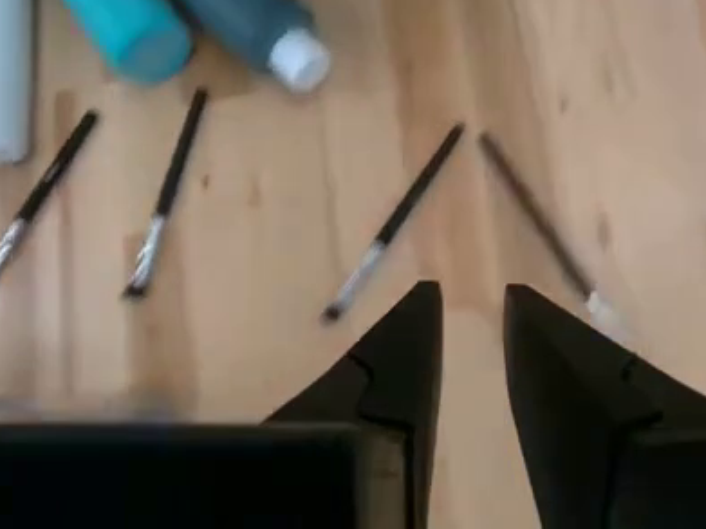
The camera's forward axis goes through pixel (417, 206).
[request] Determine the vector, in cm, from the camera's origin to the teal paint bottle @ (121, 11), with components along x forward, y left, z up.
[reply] [32.6, 16.5, 10.9]
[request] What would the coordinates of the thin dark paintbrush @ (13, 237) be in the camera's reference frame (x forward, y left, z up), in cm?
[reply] [36.3, 25.2, -1.9]
